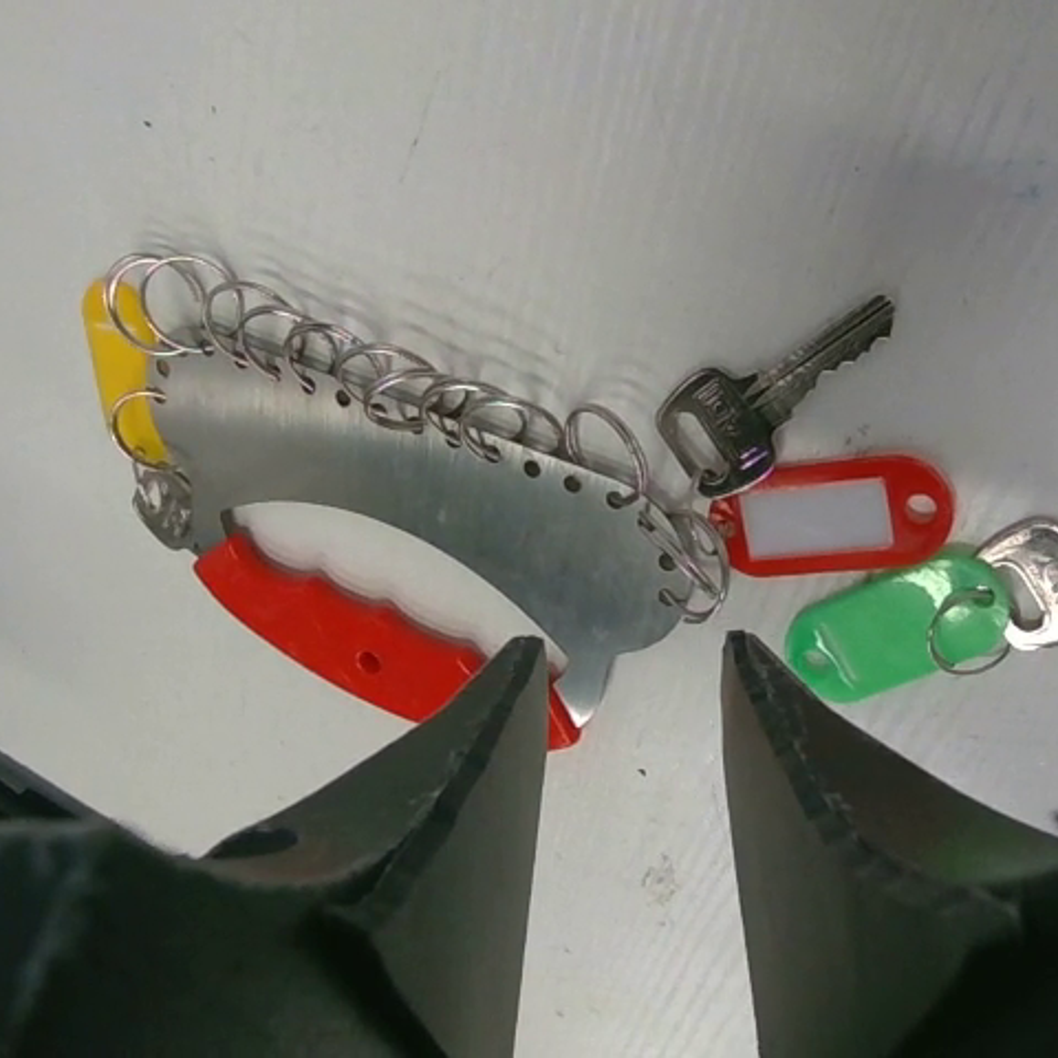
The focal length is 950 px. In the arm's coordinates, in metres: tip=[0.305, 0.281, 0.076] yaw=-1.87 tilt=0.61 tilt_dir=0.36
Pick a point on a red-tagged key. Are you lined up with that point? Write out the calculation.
Red-tagged key: pixel (843, 516)
Going straight down, the gripper lands at: (746, 517)
Gap right in the picture ~ 0.020 m
Gap up in the picture ~ 0.003 m
Picture right, in the arm's axes = (cos(yaw), sin(yaw)) = (cos(-1.87), sin(-1.87)) = (-0.295, -0.956)
Picture up, in the arm's axes = (-sin(yaw), cos(yaw)) = (0.956, -0.295)
Move = gap right * picture right + gap up * picture up = 0.020 * (-0.295, -0.956) + 0.003 * (0.956, -0.295) = (-0.003, -0.020) m
Goal = tip + move = (0.305, 0.281) + (-0.003, -0.020) = (0.302, 0.261) m
Length of the move = sqrt((-0.003)**2 + (-0.020)**2) = 0.02022 m
Lined up (within 0.02 m)? 0.02022 >= 0.02, so no
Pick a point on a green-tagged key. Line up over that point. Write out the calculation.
Green-tagged key: pixel (889, 633)
Going straight down, the gripper lands at: (746, 517)
Gap right in the picture ~ 0.031 m
Gap up in the picture ~ -0.021 m
Picture right, in the arm's axes = (cos(yaw), sin(yaw)) = (cos(-1.87), sin(-1.87)) = (-0.295, -0.956)
Picture up, in the arm's axes = (-sin(yaw), cos(yaw)) = (0.956, -0.295)
Move = gap right * picture right + gap up * picture up = 0.031 * (-0.295, -0.956) + (-0.021) * (0.956, -0.295) = (-0.029, -0.023) m
Goal = tip + move = (0.305, 0.281) + (-0.029, -0.023) = (0.276, 0.258) m
Length of the move = sqrt((-0.029)**2 + (-0.023)**2) = 0.037 m
Already lined up (within 0.02 m)? 0.037 >= 0.02, so no
